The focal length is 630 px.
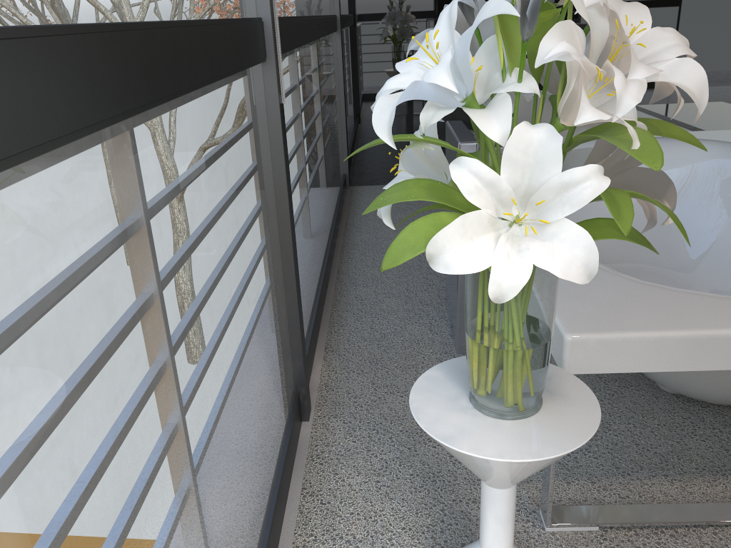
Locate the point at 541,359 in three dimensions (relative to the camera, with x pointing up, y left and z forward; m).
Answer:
(-0.14, -0.27, 0.96)

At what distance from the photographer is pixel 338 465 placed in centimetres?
164

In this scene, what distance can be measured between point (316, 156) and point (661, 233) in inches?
74.5

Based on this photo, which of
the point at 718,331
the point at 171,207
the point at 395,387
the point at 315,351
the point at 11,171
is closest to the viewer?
the point at 718,331

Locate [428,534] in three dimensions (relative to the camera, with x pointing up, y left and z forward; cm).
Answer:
(-59, -14, 141)

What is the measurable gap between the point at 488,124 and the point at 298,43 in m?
1.40

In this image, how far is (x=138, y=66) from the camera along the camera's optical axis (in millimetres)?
682

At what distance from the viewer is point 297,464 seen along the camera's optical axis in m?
1.64

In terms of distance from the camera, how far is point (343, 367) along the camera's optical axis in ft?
6.86

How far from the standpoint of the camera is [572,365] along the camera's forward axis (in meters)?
1.20

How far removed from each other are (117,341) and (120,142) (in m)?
1.01

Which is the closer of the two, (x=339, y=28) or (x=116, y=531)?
(x=116, y=531)

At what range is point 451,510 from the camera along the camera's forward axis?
1471mm

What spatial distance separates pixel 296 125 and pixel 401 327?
113 cm

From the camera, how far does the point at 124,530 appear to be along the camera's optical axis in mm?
3107

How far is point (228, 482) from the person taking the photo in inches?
96.4

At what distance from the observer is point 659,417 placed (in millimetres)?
1764

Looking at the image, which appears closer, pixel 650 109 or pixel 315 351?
pixel 315 351

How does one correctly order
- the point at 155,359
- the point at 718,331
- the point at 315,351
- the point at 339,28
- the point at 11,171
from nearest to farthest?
the point at 718,331 → the point at 315,351 → the point at 155,359 → the point at 11,171 → the point at 339,28

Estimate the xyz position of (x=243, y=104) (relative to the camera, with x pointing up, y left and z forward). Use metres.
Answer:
(1.66, 1.24, 6.43)

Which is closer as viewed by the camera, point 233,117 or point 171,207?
point 233,117

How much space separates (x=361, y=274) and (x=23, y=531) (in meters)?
1.58

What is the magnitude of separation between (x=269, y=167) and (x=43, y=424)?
6.55 feet
